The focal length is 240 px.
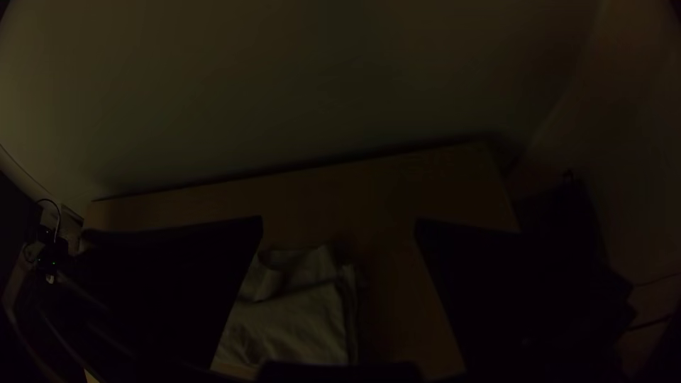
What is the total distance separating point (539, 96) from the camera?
39.2 centimetres

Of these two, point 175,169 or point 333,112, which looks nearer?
point 333,112

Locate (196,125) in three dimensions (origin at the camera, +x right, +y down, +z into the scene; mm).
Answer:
(-247, -63, 367)

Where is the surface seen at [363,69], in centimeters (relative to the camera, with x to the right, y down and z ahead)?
(3.4, -13.0, 32.3)

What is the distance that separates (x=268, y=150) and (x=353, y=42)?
0.841 feet

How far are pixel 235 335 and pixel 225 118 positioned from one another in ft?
1.19

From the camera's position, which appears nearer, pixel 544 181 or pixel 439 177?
pixel 439 177

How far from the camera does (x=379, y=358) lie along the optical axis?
0.27 metres

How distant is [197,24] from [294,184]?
312mm

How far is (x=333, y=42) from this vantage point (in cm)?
28.3

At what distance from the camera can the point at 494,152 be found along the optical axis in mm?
565

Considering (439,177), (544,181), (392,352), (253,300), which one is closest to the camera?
(392,352)

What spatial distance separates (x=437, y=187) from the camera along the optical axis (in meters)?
0.40

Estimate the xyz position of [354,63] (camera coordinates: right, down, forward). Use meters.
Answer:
(0.021, -0.134, 0.314)

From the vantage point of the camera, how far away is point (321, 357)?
0.879 feet

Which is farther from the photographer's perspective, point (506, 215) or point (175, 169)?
point (175, 169)

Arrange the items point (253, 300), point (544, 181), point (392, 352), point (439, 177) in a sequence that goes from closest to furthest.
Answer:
1. point (392, 352)
2. point (253, 300)
3. point (439, 177)
4. point (544, 181)

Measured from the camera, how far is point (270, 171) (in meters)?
0.50

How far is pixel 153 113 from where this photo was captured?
324 mm

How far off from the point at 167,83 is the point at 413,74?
373mm

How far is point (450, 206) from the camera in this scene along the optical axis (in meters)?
0.38

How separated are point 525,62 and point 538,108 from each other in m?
0.19

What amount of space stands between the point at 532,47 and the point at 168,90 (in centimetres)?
60.6
